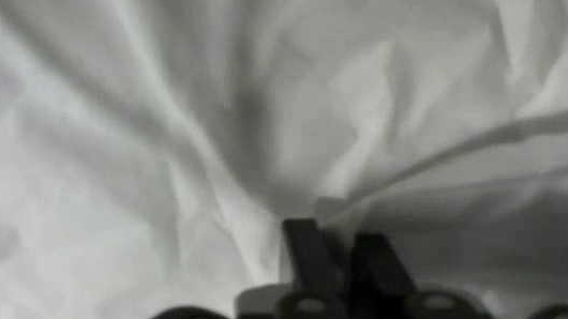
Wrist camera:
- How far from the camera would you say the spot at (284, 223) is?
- about 0.168 meters
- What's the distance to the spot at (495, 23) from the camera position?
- about 0.165 meters
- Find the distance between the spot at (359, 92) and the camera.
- about 0.169 meters
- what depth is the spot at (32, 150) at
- about 0.168 meters
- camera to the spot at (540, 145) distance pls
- about 0.177 meters
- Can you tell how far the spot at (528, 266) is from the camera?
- about 0.189 meters
